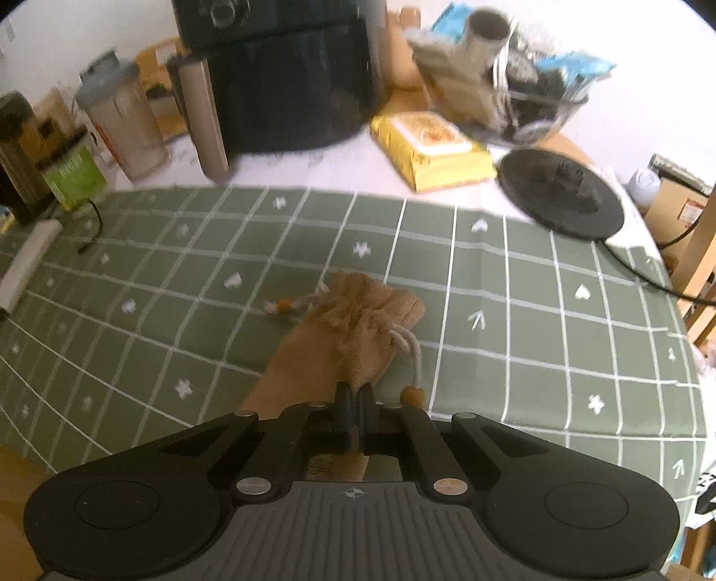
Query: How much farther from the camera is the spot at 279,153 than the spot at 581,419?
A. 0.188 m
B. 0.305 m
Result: A. 0.188 m
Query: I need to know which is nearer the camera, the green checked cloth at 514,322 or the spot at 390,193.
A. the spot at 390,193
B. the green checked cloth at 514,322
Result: B. the green checked cloth at 514,322
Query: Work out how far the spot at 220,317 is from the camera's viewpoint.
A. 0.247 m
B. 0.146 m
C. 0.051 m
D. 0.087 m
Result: A. 0.247 m
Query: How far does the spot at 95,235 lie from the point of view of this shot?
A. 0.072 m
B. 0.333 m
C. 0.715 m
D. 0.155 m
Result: B. 0.333 m
